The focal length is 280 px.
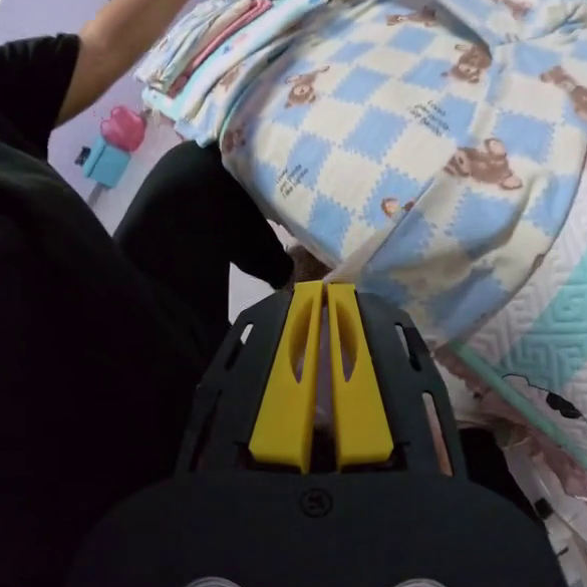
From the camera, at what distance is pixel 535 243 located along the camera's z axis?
181 millimetres

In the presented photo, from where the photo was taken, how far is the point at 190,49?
0.499m

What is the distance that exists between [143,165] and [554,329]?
2302 millimetres

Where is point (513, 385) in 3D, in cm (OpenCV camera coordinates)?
(20.3, 8.9, 20.6)

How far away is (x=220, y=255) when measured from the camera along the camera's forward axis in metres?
0.449

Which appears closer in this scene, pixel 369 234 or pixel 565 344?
pixel 565 344

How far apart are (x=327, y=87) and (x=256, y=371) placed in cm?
39.7

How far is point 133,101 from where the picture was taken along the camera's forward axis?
6.108 ft

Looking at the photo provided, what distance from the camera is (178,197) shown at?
1.331 ft

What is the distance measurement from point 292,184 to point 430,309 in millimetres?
234

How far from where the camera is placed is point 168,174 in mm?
420

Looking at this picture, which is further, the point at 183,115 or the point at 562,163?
the point at 183,115

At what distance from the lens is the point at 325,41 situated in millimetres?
356

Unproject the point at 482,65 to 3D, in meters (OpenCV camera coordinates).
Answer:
(0.224, -0.281, 0.227)

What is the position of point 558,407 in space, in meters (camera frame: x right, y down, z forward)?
(0.236, 0.107, 0.171)

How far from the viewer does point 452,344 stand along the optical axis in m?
0.246

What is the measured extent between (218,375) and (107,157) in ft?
8.279

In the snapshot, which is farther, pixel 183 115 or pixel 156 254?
pixel 183 115

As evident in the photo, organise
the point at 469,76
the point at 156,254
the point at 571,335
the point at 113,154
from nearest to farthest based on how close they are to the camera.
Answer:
the point at 571,335 < the point at 469,76 < the point at 156,254 < the point at 113,154

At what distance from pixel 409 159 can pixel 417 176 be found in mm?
24

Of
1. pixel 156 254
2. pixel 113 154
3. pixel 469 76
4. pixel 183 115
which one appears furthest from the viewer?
pixel 113 154

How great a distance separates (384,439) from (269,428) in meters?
0.028

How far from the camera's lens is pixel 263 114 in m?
0.385
